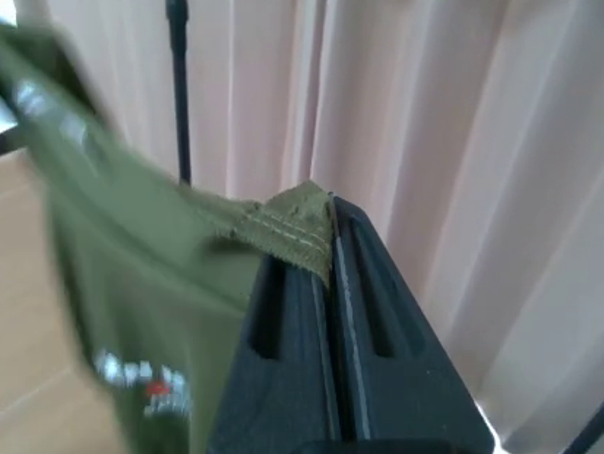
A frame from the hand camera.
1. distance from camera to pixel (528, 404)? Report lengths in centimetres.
99.0 cm.
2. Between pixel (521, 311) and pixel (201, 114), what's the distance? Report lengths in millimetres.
781 mm.
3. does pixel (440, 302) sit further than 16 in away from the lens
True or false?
True.
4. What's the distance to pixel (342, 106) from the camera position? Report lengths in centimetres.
84.6 cm.
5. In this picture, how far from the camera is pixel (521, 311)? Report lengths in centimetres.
87.9 cm.
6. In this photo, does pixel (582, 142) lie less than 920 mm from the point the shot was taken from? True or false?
True.
